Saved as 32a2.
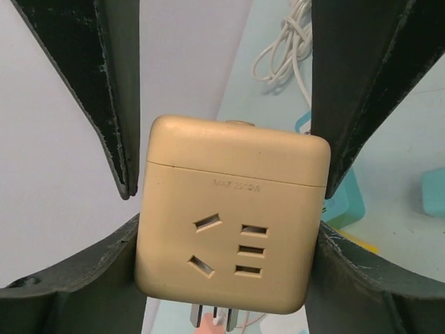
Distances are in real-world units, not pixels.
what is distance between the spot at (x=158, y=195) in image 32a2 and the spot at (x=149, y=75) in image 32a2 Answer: 24.4 inches
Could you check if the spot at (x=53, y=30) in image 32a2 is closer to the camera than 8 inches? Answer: Yes
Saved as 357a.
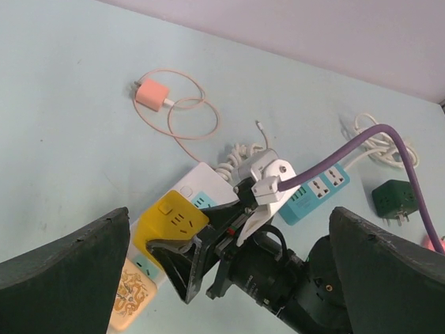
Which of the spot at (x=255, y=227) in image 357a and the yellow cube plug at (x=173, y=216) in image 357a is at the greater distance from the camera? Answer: The yellow cube plug at (x=173, y=216) in image 357a
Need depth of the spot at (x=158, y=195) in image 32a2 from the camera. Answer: 4.0 inches
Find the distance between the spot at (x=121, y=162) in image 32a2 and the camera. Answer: 4.4 inches
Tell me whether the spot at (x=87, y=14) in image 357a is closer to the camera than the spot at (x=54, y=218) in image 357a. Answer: No
